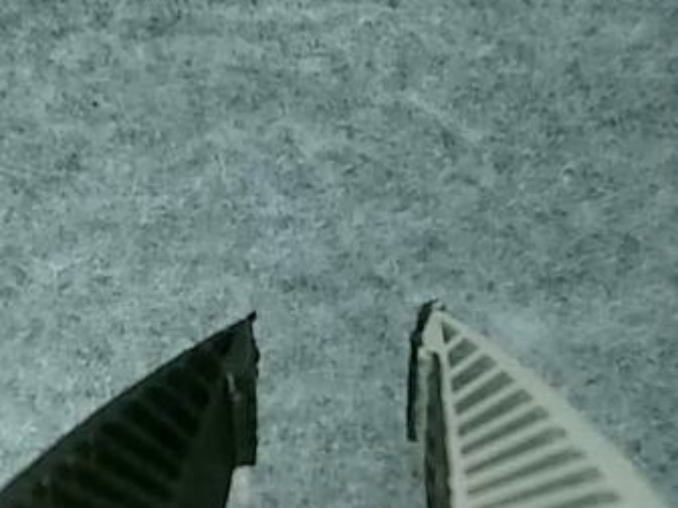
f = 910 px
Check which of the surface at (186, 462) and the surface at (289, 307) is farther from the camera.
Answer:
the surface at (289, 307)
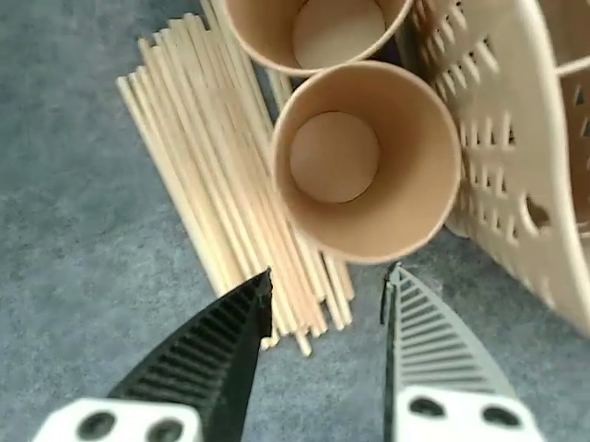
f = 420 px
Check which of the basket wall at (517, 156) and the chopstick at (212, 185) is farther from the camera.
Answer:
the chopstick
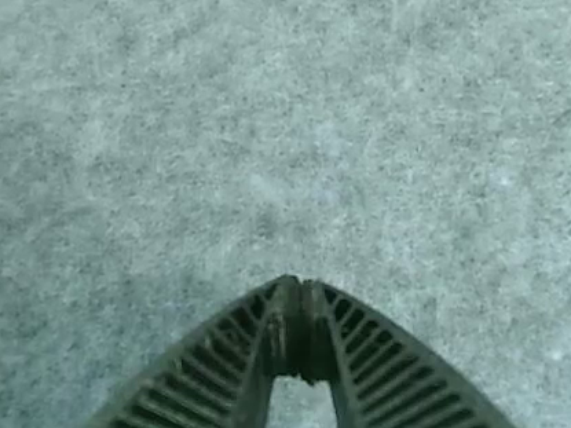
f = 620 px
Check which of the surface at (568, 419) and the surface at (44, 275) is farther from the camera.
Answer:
the surface at (44, 275)
